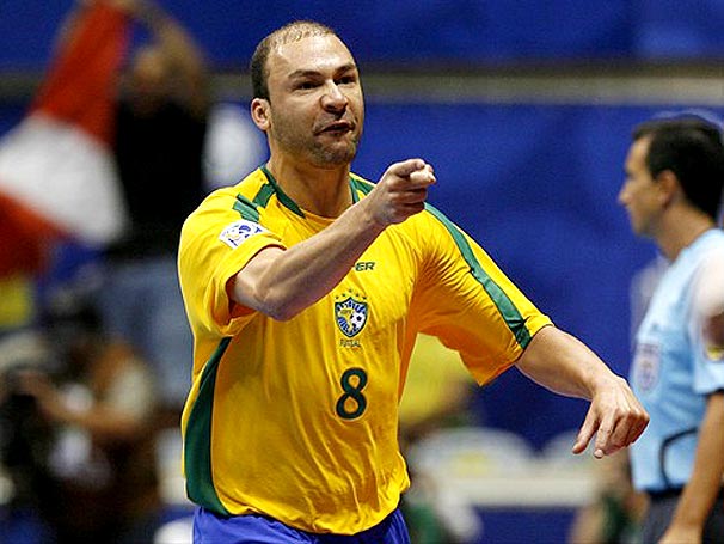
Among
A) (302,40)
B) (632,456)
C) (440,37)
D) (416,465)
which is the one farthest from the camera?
(440,37)

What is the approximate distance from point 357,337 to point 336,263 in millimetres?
1092

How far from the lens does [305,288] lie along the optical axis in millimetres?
9031

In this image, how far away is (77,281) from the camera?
71.9 feet

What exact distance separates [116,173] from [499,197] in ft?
7.78

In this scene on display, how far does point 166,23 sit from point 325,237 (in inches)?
480

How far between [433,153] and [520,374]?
1522 millimetres

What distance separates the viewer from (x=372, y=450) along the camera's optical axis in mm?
10164

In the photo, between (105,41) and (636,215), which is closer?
(636,215)

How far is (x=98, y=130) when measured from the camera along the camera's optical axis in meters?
21.5

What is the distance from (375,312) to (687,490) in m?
2.47

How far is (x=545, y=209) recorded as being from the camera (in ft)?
70.7

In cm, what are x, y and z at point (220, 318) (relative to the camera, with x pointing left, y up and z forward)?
(39, -13, 959)

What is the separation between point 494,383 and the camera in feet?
69.9

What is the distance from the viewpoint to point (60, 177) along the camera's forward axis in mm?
21484

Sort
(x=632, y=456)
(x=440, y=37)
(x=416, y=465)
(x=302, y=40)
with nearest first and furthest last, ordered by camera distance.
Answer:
(x=302, y=40)
(x=632, y=456)
(x=416, y=465)
(x=440, y=37)

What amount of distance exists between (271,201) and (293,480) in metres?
0.85

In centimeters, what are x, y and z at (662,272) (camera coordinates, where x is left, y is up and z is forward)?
(-180, 0, 2111)

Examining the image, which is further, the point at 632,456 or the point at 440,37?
the point at 440,37

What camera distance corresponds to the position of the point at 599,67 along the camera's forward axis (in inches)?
856

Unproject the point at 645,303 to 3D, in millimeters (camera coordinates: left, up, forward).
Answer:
(-1710, -187, 21219)

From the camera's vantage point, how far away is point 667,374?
42.0 ft

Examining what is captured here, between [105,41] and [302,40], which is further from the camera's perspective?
[105,41]
